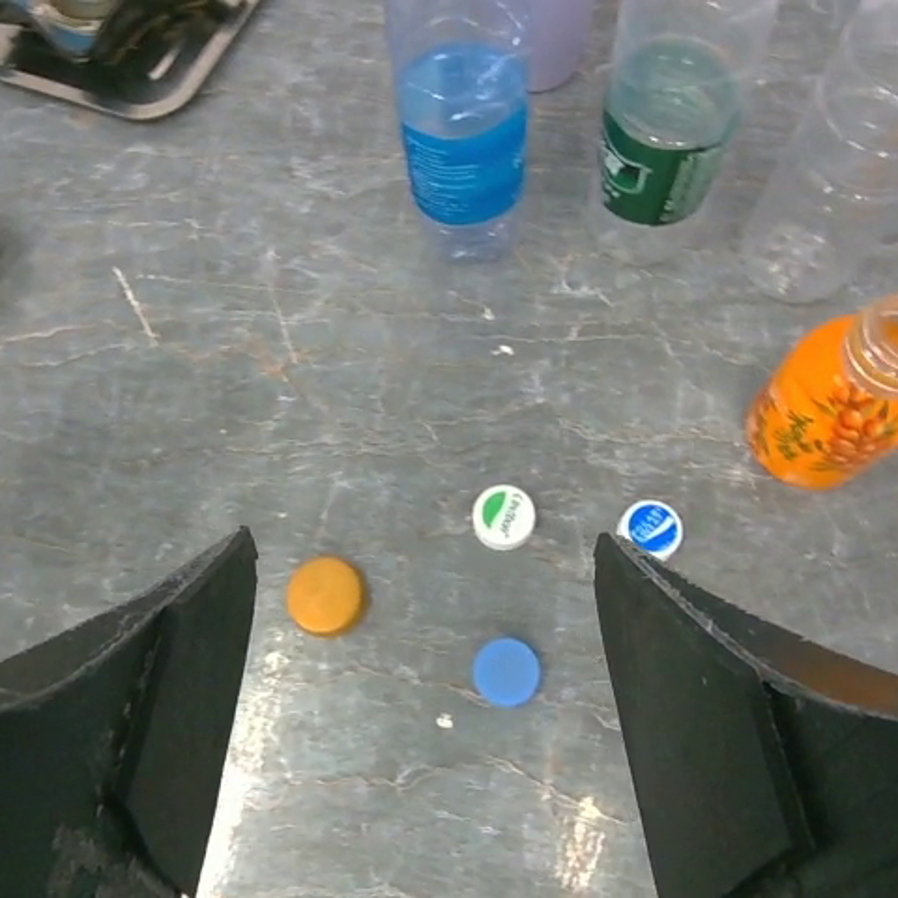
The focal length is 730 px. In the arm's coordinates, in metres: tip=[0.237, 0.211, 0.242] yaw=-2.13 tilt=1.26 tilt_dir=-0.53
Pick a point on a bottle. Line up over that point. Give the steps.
Bottle: at (855, 391)
Going straight down, the gripper lands at: (473, 669)
Offset right in the picture ~ 0.164 m
Offset up in the picture ~ 0.098 m
Picture right, in the arm's axes = (cos(yaw), sin(yaw)) = (cos(-2.13), sin(-2.13)) = (-0.531, -0.848)
Picture up, in the arm's axes = (-sin(yaw), cos(yaw)) = (0.848, -0.531)
Move = offset right * picture right + offset up * picture up = 0.164 * (-0.531, -0.848) + 0.098 * (0.848, -0.531) = (-0.004, -0.191) m
Goal = tip + move = (0.237, 0.211) + (-0.004, -0.191) = (0.233, 0.020) m
Distance to move = sqrt((-0.004)**2 + (-0.191)**2) = 0.191 m
Lined up already (within 0.02 m)? 0.191 >= 0.02, so no
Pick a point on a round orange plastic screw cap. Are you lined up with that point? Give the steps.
Round orange plastic screw cap: at (322, 597)
Going straight down, the gripper lands at: (473, 669)
Offset right in the picture ~ -0.074 m
Offset up in the picture ~ 0.035 m
Picture right, in the arm's axes = (cos(yaw), sin(yaw)) = (cos(-2.13), sin(-2.13)) = (-0.531, -0.848)
Picture up, in the arm's axes = (-sin(yaw), cos(yaw)) = (0.848, -0.531)
Move = offset right * picture right + offset up * picture up = -0.074 * (-0.531, -0.848) + 0.035 * (0.848, -0.531) = (0.069, 0.044) m
Goal = tip + move = (0.237, 0.211) + (0.069, 0.044) = (0.306, 0.255) m
Distance to move = sqrt(0.069**2 + 0.044**2) = 0.082 m
Lined up (within 0.02 m)? 0.082 >= 0.02, so no
